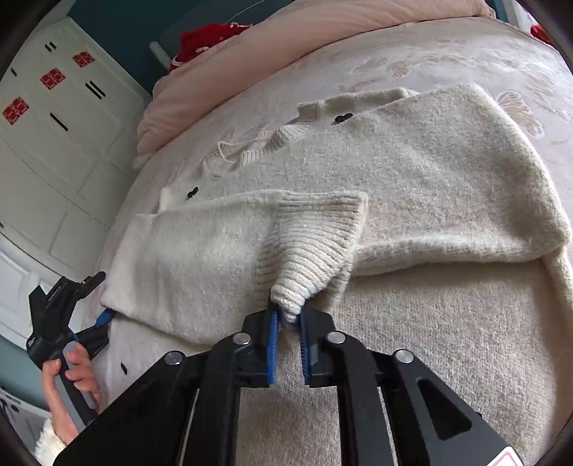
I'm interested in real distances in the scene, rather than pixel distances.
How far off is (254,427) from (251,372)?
0.277ft

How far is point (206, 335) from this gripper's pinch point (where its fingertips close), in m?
0.073

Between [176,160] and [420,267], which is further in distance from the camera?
[176,160]

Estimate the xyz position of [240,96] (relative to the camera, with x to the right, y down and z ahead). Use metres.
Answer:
(-0.133, -0.403, 0.517)

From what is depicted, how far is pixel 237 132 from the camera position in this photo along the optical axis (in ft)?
1.155

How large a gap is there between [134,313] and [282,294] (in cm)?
23.0

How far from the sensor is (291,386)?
0.112 meters

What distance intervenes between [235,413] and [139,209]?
1.773ft

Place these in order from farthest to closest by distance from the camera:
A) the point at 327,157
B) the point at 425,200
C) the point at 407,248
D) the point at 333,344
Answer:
the point at 327,157, the point at 425,200, the point at 407,248, the point at 333,344

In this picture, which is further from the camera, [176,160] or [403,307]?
[176,160]

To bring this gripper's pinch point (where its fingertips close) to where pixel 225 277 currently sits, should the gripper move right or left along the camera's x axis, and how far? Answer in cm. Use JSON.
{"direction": "left", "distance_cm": 4.6}

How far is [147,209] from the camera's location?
40.9 cm

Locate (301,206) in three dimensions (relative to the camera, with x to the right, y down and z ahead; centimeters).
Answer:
(0.9, -2.2, 14.4)

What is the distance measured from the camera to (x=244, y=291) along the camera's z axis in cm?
14.2

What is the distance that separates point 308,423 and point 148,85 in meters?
2.264

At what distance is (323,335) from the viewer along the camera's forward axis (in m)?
0.082

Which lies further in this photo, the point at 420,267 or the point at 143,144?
the point at 143,144

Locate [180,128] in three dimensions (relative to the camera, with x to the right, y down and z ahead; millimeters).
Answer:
(-375, -390, 636)

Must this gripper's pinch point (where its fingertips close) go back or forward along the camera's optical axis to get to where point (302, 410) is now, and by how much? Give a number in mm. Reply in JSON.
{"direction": "back", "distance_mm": 30}

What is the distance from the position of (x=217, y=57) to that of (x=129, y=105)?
4.502 ft

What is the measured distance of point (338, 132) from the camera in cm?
18.8

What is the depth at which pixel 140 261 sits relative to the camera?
25.4cm

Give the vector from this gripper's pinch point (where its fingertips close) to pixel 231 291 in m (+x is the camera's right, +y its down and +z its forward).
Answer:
(-0.040, -0.001, 0.018)

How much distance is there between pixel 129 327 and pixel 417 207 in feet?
1.164

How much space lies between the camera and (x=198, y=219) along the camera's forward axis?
208 mm

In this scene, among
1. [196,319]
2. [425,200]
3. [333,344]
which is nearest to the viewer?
[333,344]

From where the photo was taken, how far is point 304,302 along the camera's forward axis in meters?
0.108
